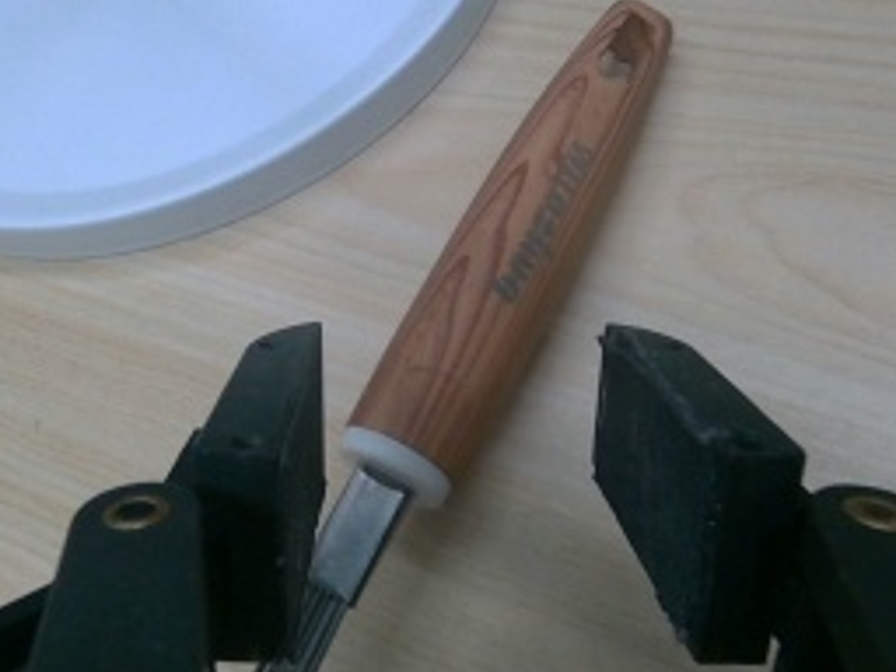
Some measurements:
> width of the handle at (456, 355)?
Roughly 2.2 centimeters.
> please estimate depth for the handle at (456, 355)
Its depth is about 12.8 centimeters.
